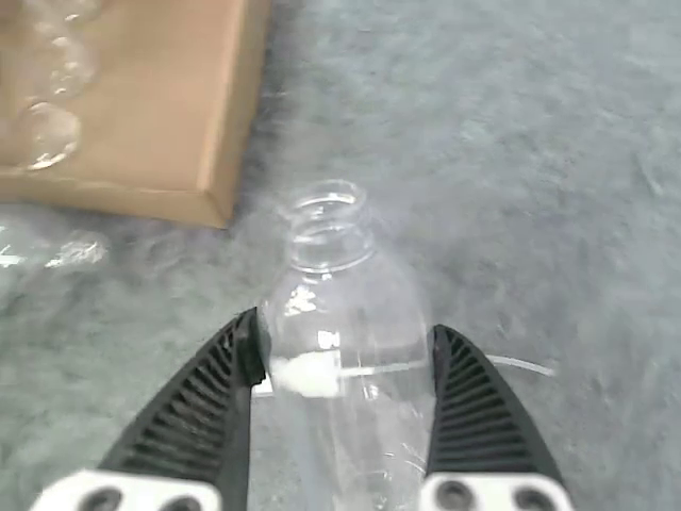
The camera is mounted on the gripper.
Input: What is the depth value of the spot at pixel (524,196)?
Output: Relative to the camera, the spot at pixel (524,196) sits at a depth of 26.9cm.
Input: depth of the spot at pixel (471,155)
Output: In camera coordinates, the spot at pixel (471,155) has a depth of 27.4cm.
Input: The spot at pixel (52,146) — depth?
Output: The distance from the camera to the spot at pixel (52,146) is 27.4cm.
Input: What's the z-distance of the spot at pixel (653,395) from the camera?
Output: The range from the camera to the spot at pixel (653,395) is 24.5cm.
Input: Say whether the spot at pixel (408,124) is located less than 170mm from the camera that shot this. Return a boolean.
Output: False
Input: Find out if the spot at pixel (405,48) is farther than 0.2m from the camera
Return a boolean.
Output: True
